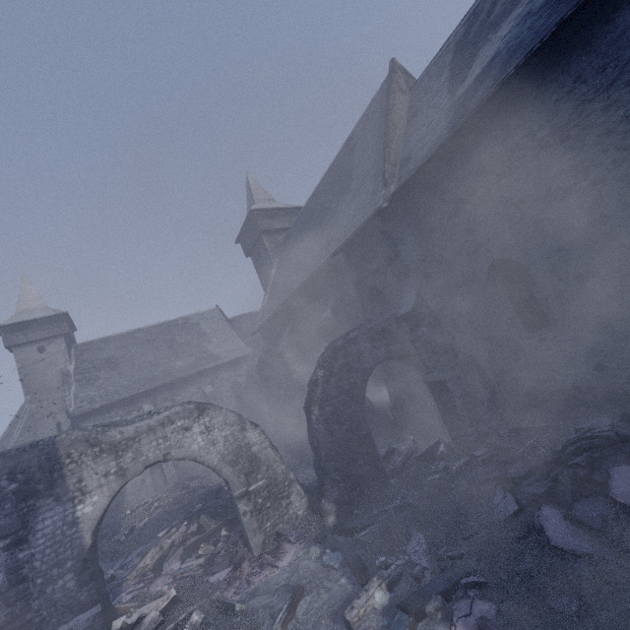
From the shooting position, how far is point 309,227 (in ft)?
55.6

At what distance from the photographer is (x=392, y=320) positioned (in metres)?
9.47

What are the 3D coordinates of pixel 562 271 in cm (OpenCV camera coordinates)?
(530, -94, 675)

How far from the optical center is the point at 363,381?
8.43 m

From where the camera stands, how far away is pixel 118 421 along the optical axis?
7.53 m

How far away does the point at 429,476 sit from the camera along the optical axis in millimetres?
7445

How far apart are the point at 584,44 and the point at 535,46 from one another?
32.6 inches

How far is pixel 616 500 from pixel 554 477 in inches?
31.2

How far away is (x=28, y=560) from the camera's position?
19.4 ft

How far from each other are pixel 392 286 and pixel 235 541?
844 cm

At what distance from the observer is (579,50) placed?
568 cm

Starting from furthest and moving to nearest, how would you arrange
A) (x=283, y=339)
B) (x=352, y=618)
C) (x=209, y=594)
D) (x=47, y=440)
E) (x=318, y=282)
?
1. (x=283, y=339)
2. (x=318, y=282)
3. (x=47, y=440)
4. (x=209, y=594)
5. (x=352, y=618)

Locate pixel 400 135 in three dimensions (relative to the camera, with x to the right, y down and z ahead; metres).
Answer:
(2.95, -6.22, 10.90)

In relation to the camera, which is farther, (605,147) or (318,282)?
(318,282)

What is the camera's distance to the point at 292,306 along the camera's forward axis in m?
16.1

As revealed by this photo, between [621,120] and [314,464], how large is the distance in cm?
930

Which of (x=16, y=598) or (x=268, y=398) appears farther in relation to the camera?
(x=268, y=398)

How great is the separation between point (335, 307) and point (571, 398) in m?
7.68

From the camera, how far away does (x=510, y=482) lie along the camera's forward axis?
5.55 meters

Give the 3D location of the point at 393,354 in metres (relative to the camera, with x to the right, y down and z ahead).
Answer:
(2.25, 1.15, 9.06)

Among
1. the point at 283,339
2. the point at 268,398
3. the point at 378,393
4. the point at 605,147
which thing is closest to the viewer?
the point at 605,147

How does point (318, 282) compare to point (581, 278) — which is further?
point (318, 282)

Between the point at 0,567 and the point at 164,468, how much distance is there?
17.1 m
